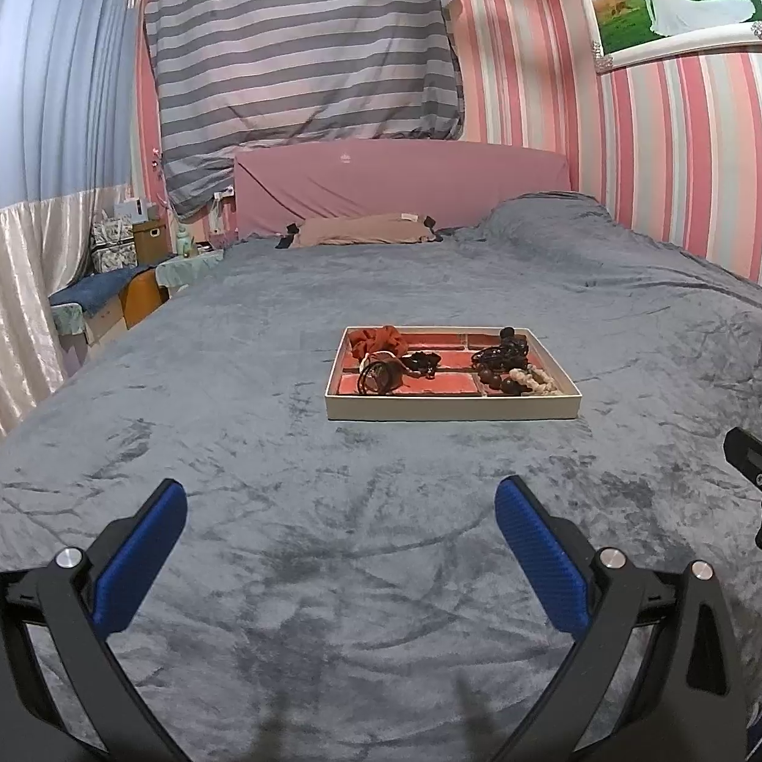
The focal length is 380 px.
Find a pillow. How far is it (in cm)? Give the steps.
Pixel: (393, 227)
Edges: (298, 232), (429, 227)
Apparent size = √((429 − 298)² + (232 − 227)²) = 131 px
Real size ≈ 66.2 cm
Distance from the camera = focal length × real size / apparent size = 380 × 66.2 / 131 = 192.0 cm
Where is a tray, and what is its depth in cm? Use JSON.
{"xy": [454, 382], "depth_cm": 52.5}
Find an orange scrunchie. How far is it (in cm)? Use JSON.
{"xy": [366, 340], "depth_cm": 60.7}
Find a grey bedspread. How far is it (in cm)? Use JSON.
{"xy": [342, 603], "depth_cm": 24.3}
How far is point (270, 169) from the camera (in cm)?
188.0
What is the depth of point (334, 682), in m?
0.182
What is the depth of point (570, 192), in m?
1.639
